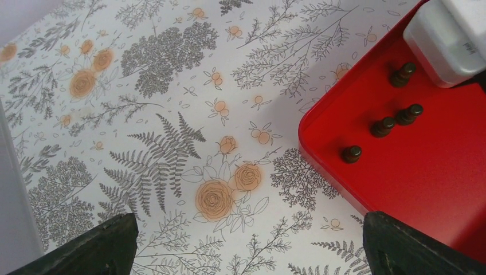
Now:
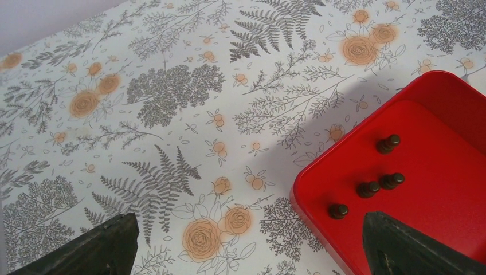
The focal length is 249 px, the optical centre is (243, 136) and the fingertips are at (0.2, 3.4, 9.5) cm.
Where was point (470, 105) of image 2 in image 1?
out of view
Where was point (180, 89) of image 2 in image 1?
[173, 53]
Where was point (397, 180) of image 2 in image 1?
[414, 111]
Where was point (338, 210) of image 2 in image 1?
[350, 152]
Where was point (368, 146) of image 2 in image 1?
[380, 81]
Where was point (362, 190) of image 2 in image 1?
[376, 128]
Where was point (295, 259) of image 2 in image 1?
[310, 209]
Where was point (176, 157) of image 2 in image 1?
[179, 123]
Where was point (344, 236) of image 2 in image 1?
[360, 179]
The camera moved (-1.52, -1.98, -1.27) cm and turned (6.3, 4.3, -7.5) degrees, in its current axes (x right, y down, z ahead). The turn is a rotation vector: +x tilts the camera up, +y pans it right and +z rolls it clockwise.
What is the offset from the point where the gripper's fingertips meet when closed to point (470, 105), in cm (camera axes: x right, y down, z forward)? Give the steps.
Same point in image 1: out of view, so can't triangulate
Estimated depth ≈ 22.3 cm
Right of the camera ≈ 20.6 cm
Down from the camera ≈ -2.9 cm
From the fingertips = (right, down, depth) - fingertips = (20.6, -2.9, 22.3) - (0.2, 3.4, 9.5) = (20.4, -6.3, 12.8) cm
Would closing now pinch that exact spot? no
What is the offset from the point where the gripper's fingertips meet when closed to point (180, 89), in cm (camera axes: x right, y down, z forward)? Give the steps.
Same point in image 1: (173, 53)
Lens distortion: small
Without the rotation = (173, 53) rotated by (-6.3, -4.3, 7.5) degrees = (165, 71)
Disparity in y = 71 - 89 = -18 px
Pixels from centre = 71 - 136 = -65 px
Depth = (focal length × move down - pixels from centre × move ahead) / disparity = (249 × (-1.98) - (-65) × (-1.27)) / (-18) = (-493.02 - 82.55) / (-18) = -575.57 / (-18) = 32.0 cm
Right of the camera ≈ -8.2 cm
Down from the camera ≈ -6.2 cm
From the fingertips = (right, down, depth) - fingertips = (-8.2, -6.2, 32.0) - (0.2, 3.4, 9.5) = (-8.4, -9.6, 22.5) cm
Would closing now pinch that exact spot? no
